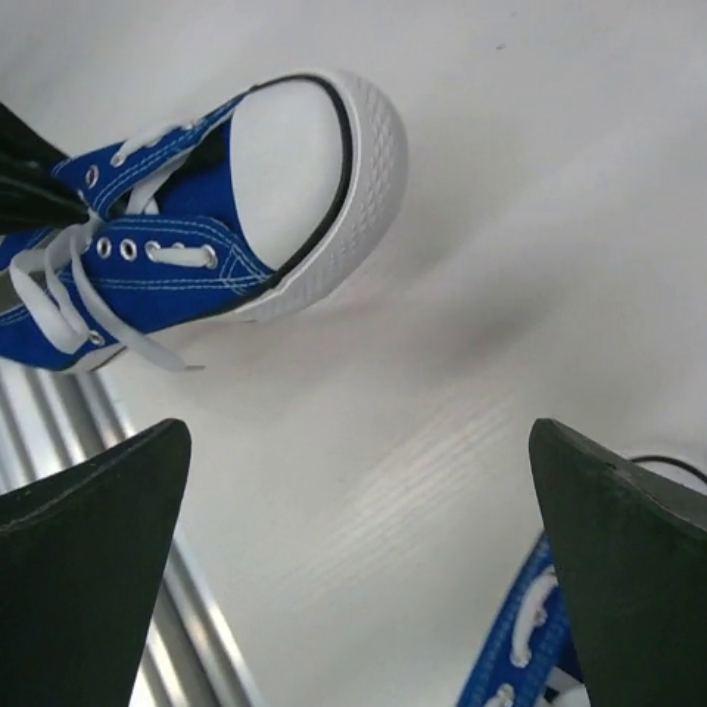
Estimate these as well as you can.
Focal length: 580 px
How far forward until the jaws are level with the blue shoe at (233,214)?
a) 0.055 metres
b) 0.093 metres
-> b
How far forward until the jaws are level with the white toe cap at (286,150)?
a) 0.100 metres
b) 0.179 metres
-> a
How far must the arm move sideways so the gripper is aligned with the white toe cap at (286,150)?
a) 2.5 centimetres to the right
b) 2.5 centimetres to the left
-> b
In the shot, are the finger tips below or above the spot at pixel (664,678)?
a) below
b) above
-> b
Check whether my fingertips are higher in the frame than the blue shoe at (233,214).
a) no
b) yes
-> a
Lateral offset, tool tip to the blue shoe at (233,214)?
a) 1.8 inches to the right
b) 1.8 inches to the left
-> b
